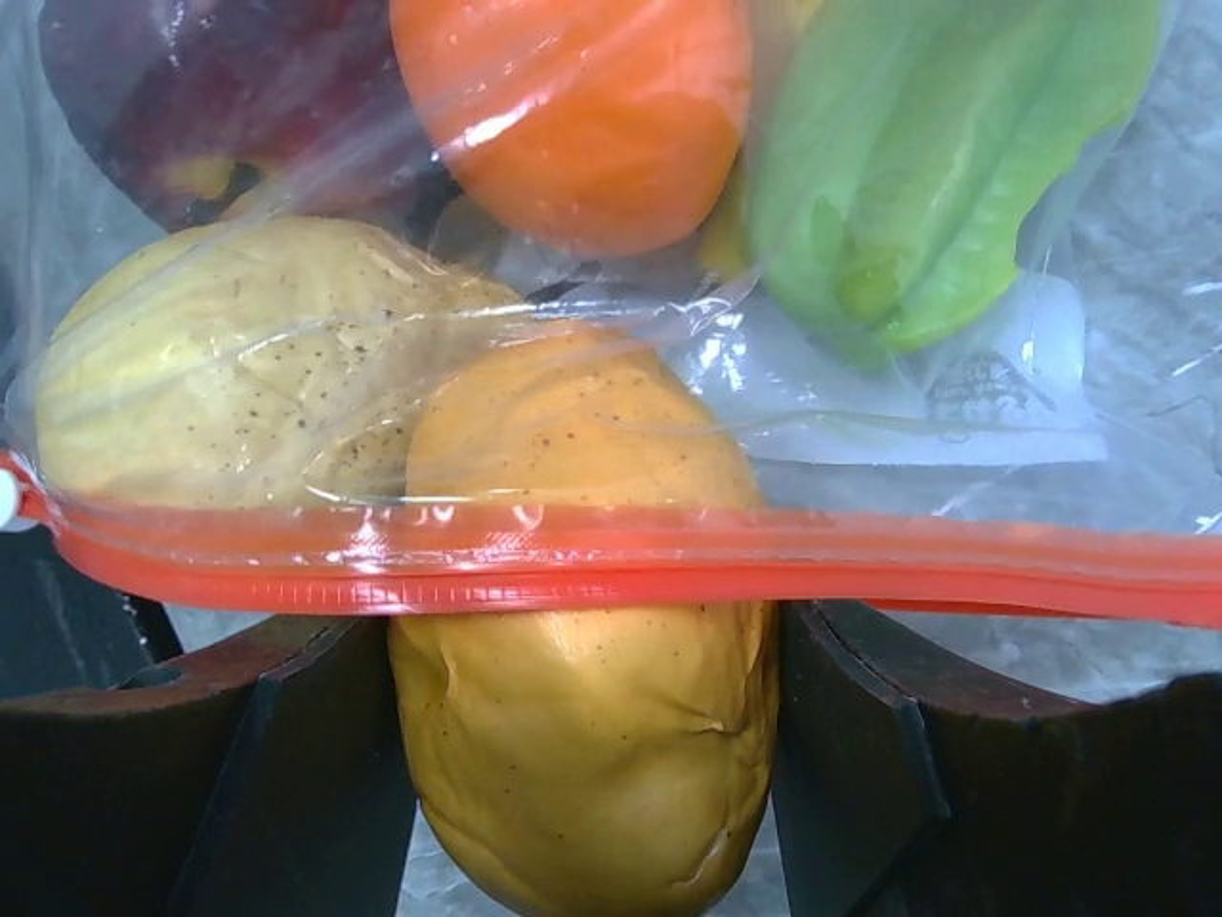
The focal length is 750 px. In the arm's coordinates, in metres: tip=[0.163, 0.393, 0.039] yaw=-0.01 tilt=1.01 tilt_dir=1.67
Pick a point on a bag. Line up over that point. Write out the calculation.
Bag: pixel (944, 224)
Spot straight below the gripper: (598, 547)
Gap right in the image ≈ 0.065 m
Gap up in the image ≈ 0.059 m
Image right, in the arm's axes = (cos(yaw), sin(yaw)) = (cos(-0.01), sin(-0.01)) = (1.000, -0.010)
Image up, in the arm's axes = (-sin(yaw), cos(yaw)) = (0.010, 1.000)
Move = gap right × image right + gap up × image up = 0.065 × (1.000, -0.010) + 0.059 × (0.010, 1.000) = (0.066, 0.058) m
New position = tip + move = (0.163, 0.393) + (0.066, 0.058) = (0.229, 0.451) m
Distance to move = √(0.066² + 0.058²) = 0.088 m
Lined up to begin with (within 0.02 m)? 0.088 ≥ 0.02, so no
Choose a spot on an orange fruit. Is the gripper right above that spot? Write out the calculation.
Orange fruit: pixel (587, 123)
Spot straight below the gripper: (598, 547)
Gap right in the image ≈ 0.006 m
Gap up in the image ≈ 0.067 m
Image right, in the arm's axes = (cos(yaw), sin(yaw)) = (cos(-0.01), sin(-0.01)) = (1.000, -0.010)
Image up, in the arm's axes = (-sin(yaw), cos(yaw)) = (0.010, 1.000)
Move = gap right × image right + gap up × image up = 0.006 × (1.000, -0.010) + 0.067 × (0.010, 1.000) = (0.007, 0.067) m
New position = tip + move = (0.163, 0.393) + (0.007, 0.067) = (0.170, 0.460) m
Distance to move = √(0.007² + 0.067²) = 0.067 m
Lined up (within 0.02 m)? 0.067 ≥ 0.02, so no
